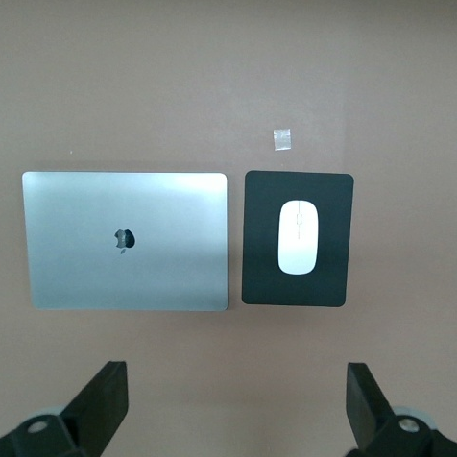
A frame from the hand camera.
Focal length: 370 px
How far is the mouse at pixel (298, 235) from my fingertips?
A. 141 cm
B. 76 cm
C. 41 cm
D. 261 cm
C.

